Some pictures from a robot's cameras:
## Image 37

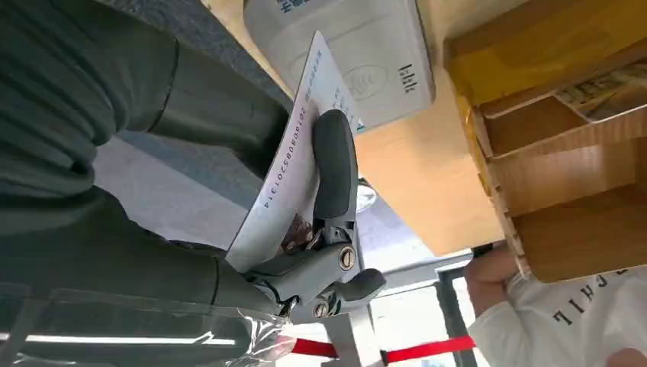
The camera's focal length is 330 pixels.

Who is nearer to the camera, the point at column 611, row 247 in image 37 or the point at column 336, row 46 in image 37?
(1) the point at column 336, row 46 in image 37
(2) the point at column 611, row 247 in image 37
1
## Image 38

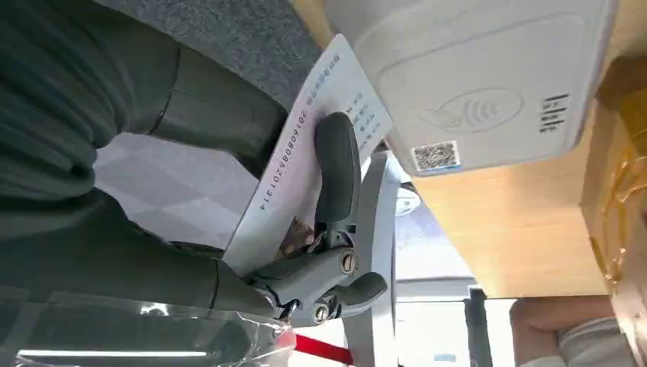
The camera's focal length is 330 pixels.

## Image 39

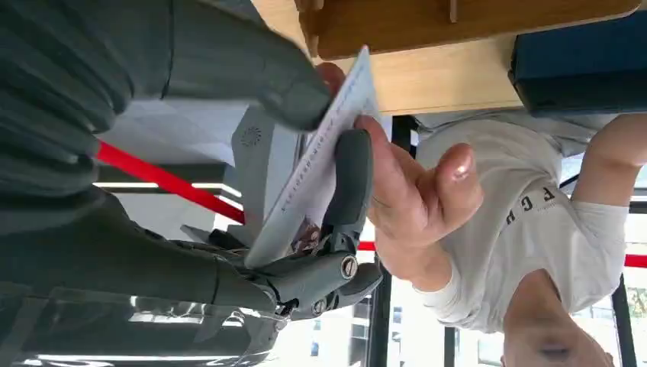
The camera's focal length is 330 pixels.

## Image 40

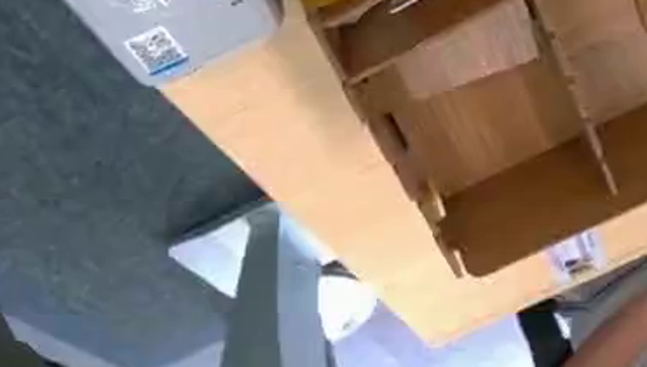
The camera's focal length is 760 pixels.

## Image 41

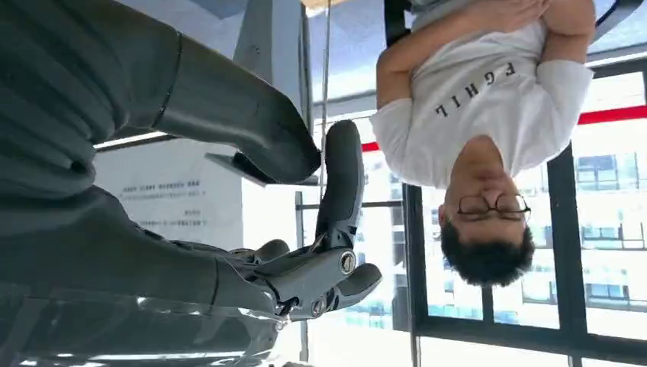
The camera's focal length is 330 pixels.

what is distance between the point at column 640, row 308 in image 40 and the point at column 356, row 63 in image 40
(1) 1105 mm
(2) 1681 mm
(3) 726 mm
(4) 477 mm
3
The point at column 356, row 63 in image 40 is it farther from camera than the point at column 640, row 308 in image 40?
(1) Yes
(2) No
2
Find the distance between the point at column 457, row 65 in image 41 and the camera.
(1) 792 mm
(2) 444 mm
1
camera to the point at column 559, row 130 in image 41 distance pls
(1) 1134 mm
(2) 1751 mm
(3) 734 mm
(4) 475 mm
3
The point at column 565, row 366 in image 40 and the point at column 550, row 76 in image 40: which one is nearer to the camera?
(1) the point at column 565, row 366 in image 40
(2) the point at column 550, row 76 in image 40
2
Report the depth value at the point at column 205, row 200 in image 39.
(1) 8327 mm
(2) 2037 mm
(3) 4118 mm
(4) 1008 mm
4
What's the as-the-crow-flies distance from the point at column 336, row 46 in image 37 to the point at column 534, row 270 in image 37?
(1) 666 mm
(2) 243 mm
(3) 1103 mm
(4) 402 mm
2
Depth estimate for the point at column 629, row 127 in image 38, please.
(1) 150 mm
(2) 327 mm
1
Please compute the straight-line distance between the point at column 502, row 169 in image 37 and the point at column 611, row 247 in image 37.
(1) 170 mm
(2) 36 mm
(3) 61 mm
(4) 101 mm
4
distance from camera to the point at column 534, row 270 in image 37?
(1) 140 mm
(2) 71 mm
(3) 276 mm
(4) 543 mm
3
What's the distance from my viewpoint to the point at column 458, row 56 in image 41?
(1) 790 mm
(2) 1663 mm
1
